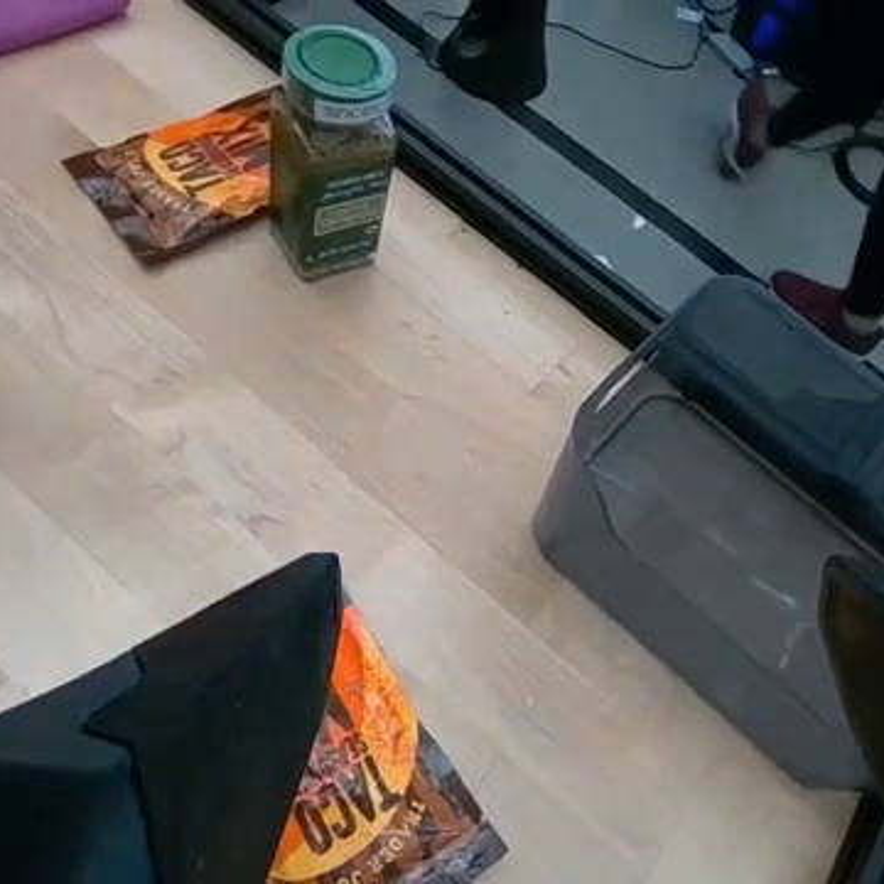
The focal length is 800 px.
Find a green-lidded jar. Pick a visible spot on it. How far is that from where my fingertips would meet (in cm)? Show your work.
Where the fingertips would meet: pixel (581, 583), depth ≈ 10.9 cm
Green-lidded jar: pixel (335, 136), depth ≈ 32.3 cm
Forward = object depth - fingertip depth = 32.3 - 10.9 = 21.4 cm
Right of the fingertips ≈ -7.9 cm
Down from the fingertips ≈ -14.6 cm
Straight-line distance = √(forward² + right² + down²) = √(21.4² + (-7.9)² + (-14.6)²) = 27.1 cm
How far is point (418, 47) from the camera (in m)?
1.906
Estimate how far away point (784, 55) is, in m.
2.224
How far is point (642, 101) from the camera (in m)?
2.038
